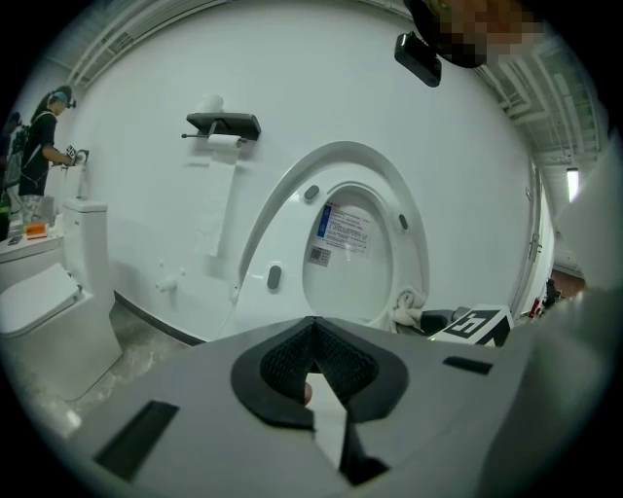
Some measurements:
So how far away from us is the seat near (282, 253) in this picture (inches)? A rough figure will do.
10
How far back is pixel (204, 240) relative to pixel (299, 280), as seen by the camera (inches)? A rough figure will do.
8
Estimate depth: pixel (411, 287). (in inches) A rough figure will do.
10
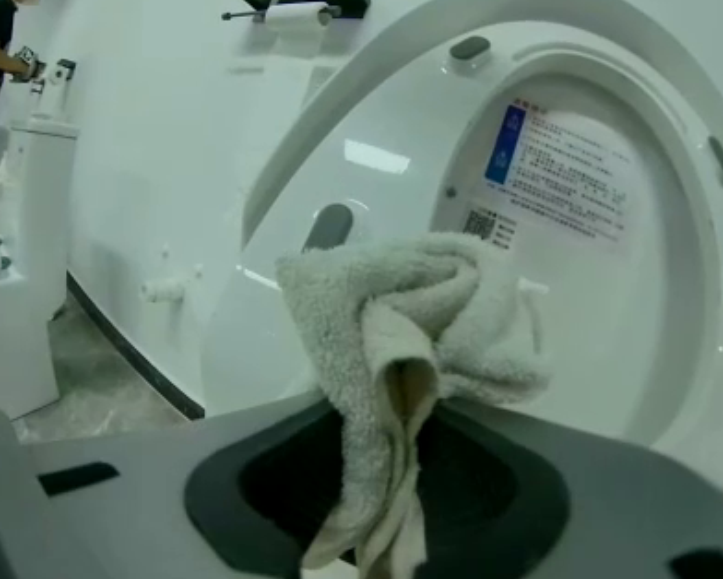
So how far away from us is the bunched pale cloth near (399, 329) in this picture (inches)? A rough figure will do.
4
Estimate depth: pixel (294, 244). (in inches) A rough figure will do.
6
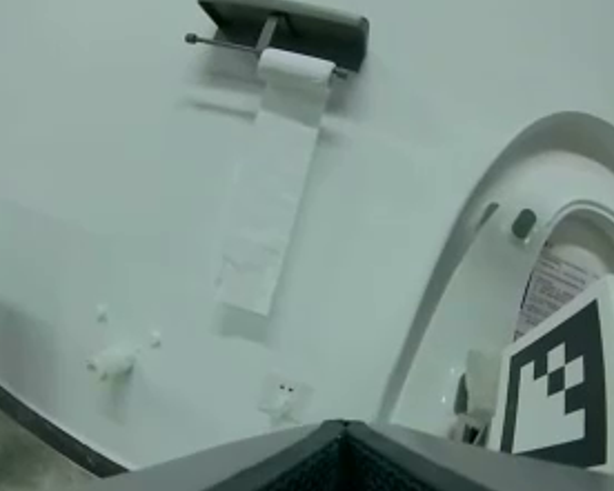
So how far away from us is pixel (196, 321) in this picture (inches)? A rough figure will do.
24
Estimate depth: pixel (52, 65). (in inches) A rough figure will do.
26
